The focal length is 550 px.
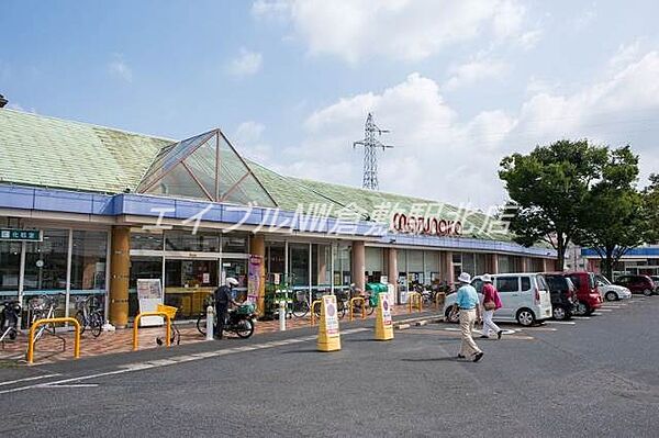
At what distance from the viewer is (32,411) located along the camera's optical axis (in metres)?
6.66

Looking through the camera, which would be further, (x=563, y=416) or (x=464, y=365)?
(x=464, y=365)

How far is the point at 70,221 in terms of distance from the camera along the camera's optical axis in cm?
1493

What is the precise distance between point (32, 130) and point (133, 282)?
19.5 feet

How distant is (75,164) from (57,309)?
173 inches

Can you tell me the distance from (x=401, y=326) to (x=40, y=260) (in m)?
10.3

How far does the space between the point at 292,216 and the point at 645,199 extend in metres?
27.7

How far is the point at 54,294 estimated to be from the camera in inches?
585

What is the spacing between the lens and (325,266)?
2230 cm

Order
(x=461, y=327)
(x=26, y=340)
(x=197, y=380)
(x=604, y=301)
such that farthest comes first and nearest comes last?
(x=604, y=301) → (x=26, y=340) → (x=461, y=327) → (x=197, y=380)

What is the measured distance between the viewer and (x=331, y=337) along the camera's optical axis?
38.1ft

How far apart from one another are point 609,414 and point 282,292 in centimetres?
1425

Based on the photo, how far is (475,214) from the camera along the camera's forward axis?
127 feet

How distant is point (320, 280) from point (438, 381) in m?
13.8

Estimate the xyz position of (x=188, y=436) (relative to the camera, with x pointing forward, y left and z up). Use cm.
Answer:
(557, 142, -219)

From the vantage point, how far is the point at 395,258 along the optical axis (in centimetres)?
2769

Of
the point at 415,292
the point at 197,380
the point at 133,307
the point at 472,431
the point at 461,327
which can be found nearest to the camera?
the point at 472,431

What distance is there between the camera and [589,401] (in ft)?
23.0

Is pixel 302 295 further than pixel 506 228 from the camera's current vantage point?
No

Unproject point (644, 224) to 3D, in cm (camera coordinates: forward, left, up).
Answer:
(3428, -1947, -34)

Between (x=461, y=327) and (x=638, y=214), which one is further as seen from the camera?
(x=638, y=214)

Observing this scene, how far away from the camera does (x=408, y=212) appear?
1233 inches

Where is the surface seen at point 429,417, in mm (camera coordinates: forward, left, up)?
(6250, -1134, -2243)
